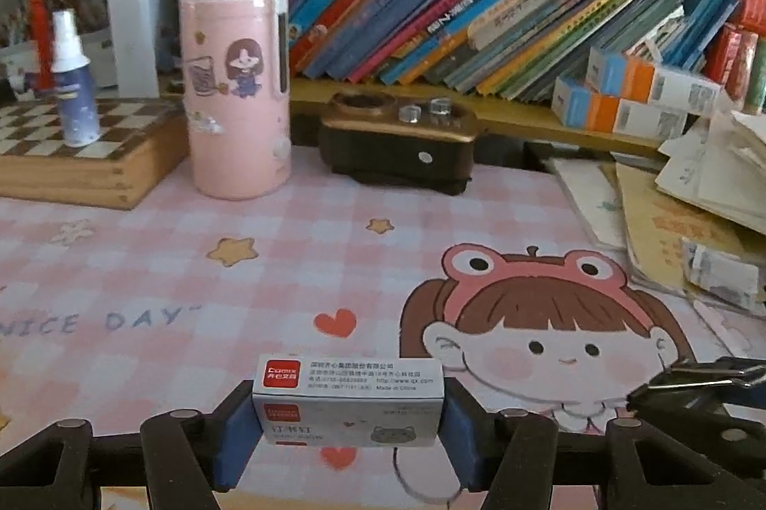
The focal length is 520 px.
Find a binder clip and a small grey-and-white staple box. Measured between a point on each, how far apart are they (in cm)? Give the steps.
Binder clip: pixel (697, 387), depth ≈ 14.2 cm
Small grey-and-white staple box: pixel (347, 401), depth ≈ 12.9 cm
Difference in the image plane ≈ 11.7 cm
Depth difference = 14.2 - 12.9 = 1.3 cm
Straight-line distance = sqrt(difference in the image plane^2 + depth difference^2) = sqrt(11.7^2 + 1.3^2) = 11.8 cm
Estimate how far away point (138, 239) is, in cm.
35.8
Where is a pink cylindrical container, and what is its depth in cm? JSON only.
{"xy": [235, 93], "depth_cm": 35.4}
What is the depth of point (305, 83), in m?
0.53
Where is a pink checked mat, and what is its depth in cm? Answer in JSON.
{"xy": [185, 266], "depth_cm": 33.5}
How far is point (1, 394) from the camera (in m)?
0.23
